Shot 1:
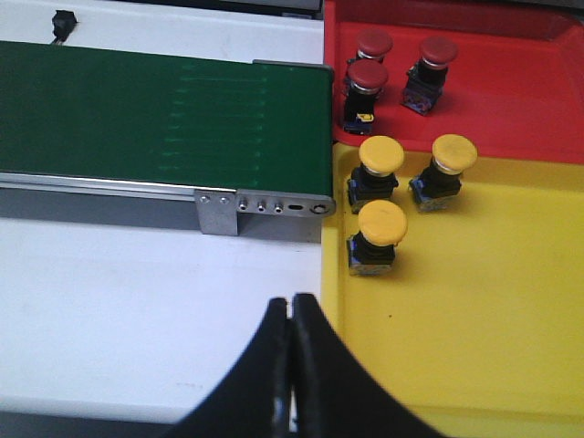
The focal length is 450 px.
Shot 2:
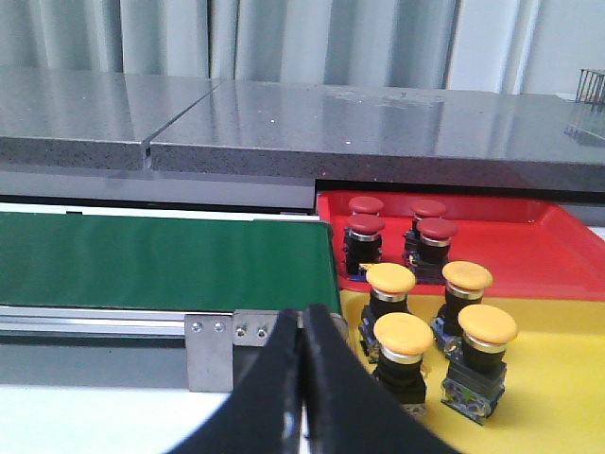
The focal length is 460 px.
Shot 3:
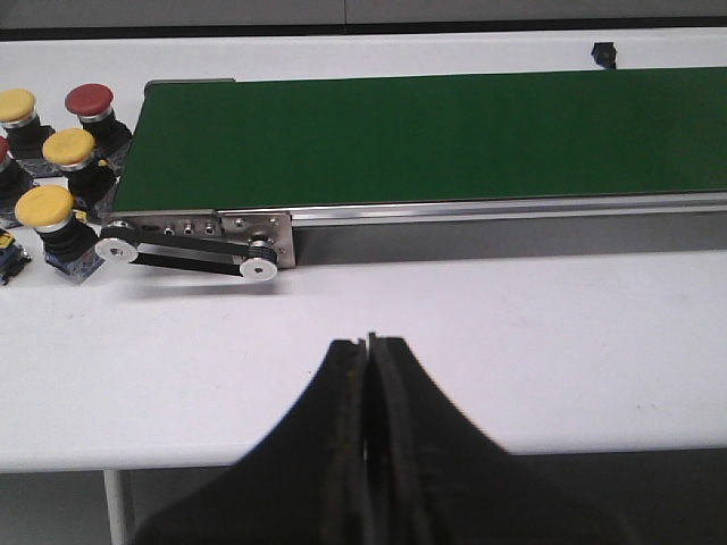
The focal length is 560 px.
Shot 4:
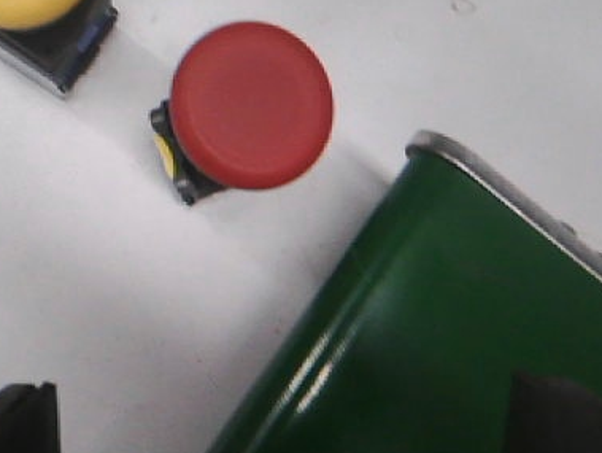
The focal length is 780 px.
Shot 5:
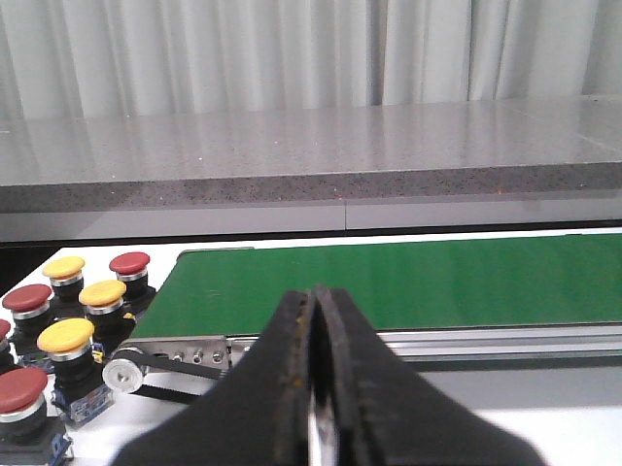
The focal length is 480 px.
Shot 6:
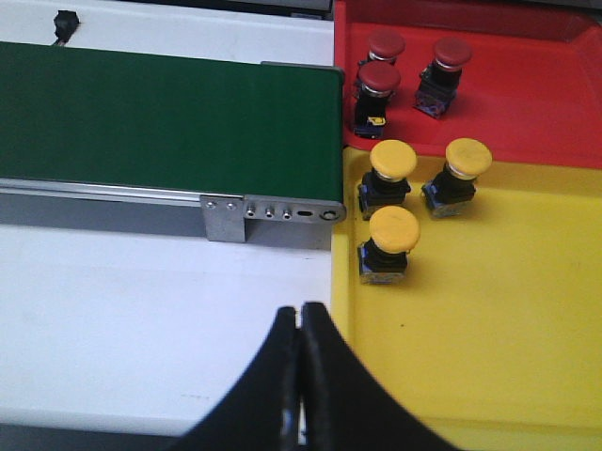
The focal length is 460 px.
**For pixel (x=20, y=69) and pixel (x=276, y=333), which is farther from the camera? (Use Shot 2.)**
Pixel (x=20, y=69)

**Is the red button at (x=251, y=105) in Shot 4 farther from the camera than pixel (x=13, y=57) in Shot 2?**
No

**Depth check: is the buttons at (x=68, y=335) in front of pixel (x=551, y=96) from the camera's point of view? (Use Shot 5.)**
Yes

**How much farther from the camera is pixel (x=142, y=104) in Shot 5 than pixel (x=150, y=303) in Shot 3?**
76.6 cm

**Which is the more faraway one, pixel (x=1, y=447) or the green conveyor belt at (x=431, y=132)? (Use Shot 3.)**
The green conveyor belt at (x=431, y=132)

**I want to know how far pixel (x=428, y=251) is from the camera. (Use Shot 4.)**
19.2 cm

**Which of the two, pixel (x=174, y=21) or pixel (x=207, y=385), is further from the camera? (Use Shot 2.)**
Pixel (x=174, y=21)

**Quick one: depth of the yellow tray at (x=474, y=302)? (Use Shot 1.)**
38.6 cm

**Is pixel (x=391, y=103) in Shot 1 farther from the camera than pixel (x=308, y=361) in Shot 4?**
Yes

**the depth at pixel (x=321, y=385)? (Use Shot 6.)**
7.8 cm

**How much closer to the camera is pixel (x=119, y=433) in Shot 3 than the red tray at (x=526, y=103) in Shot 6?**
15.2 cm

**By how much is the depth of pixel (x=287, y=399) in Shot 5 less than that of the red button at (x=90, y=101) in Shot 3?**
39.7 cm

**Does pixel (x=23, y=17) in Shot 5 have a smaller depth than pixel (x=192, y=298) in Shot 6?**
No

